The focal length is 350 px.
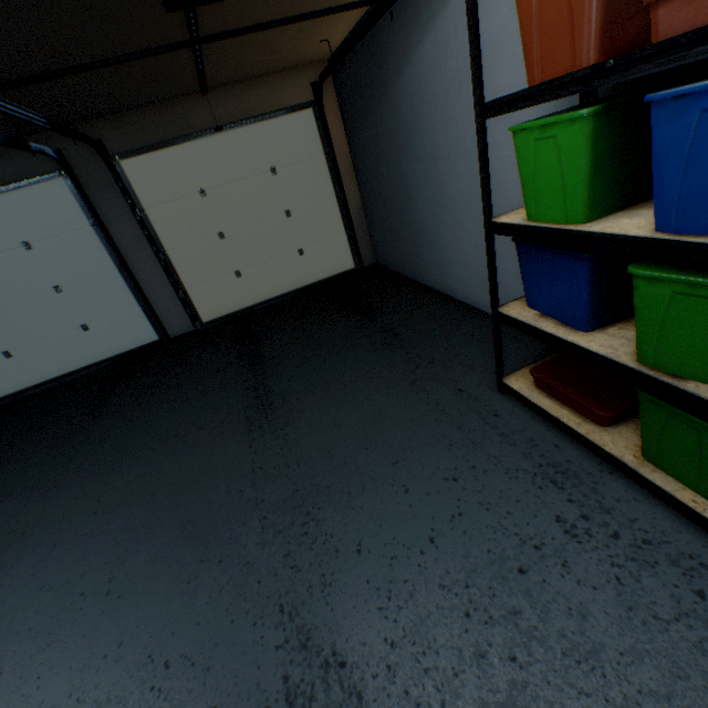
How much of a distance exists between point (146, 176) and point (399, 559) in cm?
461

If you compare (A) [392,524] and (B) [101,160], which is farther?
(B) [101,160]

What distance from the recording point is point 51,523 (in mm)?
2229

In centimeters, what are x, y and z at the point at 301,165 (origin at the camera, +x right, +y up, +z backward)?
(-67, 239, -448)

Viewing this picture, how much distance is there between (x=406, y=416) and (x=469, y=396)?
0.41 m

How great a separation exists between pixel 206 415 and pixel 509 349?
2388 millimetres

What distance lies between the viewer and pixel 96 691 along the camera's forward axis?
1345 mm

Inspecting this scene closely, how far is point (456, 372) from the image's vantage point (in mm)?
2471

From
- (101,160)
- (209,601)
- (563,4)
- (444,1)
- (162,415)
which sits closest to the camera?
(563,4)

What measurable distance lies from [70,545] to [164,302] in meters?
3.25

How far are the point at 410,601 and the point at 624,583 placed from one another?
0.73 metres

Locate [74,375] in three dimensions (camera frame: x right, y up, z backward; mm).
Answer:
(-3585, -277, -4543)

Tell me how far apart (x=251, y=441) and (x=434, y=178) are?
8.57ft

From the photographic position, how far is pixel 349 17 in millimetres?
3053

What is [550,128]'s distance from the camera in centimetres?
122

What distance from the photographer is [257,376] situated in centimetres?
320

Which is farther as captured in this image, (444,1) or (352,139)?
(352,139)

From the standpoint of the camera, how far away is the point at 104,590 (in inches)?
67.6

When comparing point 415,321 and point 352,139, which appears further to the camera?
point 352,139

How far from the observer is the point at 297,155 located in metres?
4.43

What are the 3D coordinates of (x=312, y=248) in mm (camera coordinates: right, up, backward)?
(-578, 1471, -4930)

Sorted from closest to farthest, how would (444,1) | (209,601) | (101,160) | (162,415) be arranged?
(209,601) → (444,1) → (162,415) → (101,160)

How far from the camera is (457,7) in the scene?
2.14 meters
